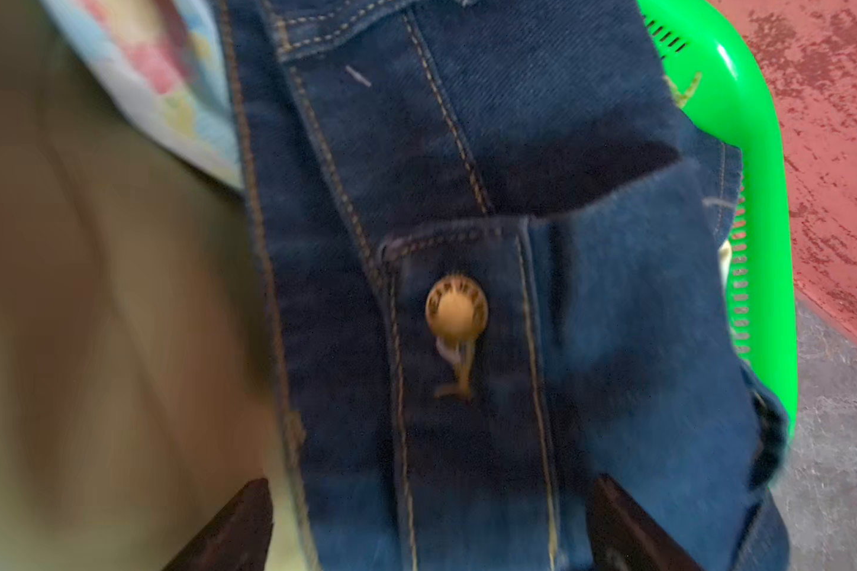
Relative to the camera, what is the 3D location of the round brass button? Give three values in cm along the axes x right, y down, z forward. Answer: 0.7, 0.8, 10.4
